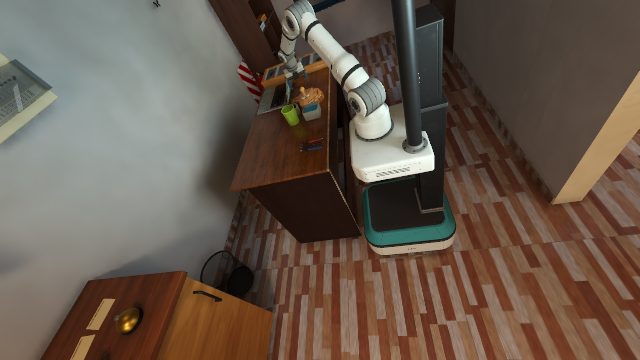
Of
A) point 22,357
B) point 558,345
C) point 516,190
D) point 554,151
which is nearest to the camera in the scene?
point 22,357

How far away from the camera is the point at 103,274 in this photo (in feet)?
3.93

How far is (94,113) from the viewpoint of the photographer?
1.29 meters

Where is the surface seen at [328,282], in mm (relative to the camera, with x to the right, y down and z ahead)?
(56, 677, 1610)

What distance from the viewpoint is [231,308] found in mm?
1207

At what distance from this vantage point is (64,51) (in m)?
1.22

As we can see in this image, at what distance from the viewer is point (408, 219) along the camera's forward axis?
139.7 cm

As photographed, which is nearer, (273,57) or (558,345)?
(558,345)

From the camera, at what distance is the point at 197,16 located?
2.26 m

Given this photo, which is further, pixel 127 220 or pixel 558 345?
pixel 127 220

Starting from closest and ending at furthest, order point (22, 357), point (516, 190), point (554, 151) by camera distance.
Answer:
1. point (22, 357)
2. point (554, 151)
3. point (516, 190)

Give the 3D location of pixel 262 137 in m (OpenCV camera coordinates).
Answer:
(-0.368, -0.272, 1.561)

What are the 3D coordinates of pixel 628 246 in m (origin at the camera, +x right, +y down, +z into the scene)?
(1.525, 0.329, 1.204)

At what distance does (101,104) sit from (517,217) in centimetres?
246.4

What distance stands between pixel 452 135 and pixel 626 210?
1027 mm

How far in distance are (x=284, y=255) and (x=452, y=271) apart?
3.694 ft

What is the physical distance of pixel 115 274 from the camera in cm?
124.6

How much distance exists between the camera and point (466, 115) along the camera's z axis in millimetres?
2062

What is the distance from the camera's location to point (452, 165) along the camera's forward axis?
181.9cm

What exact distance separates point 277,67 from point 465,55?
174.2cm

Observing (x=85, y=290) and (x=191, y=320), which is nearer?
(x=191, y=320)

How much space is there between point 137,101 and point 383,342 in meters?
2.04

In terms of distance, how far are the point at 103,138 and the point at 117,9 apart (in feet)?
2.88
